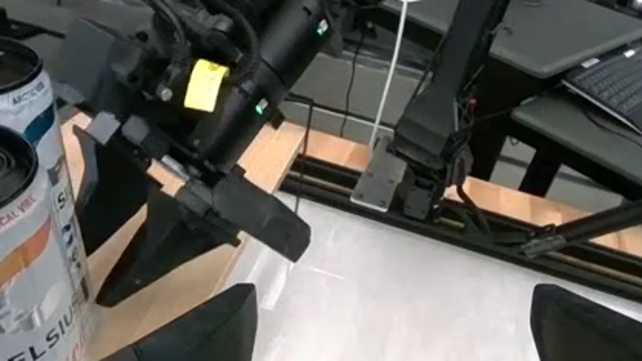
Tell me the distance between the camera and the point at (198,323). 8.4 cm
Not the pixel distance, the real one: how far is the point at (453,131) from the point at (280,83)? 31.7 cm
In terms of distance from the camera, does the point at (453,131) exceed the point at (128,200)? yes
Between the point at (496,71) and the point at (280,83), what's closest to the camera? the point at (280,83)
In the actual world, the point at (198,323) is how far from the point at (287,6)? 21.3 cm
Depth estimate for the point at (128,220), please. 29.8 cm
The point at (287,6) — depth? 26.3 cm
